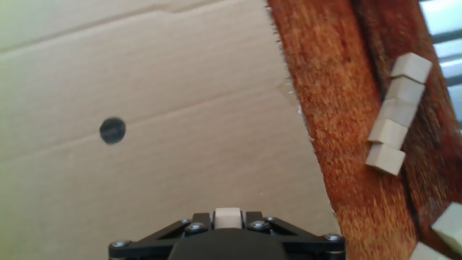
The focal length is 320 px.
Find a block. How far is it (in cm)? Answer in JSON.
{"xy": [413, 67], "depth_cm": 27.1}
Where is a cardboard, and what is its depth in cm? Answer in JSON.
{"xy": [180, 71], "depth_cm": 27.4}
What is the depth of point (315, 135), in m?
0.285
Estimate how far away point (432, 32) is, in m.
0.293
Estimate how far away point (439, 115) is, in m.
0.291
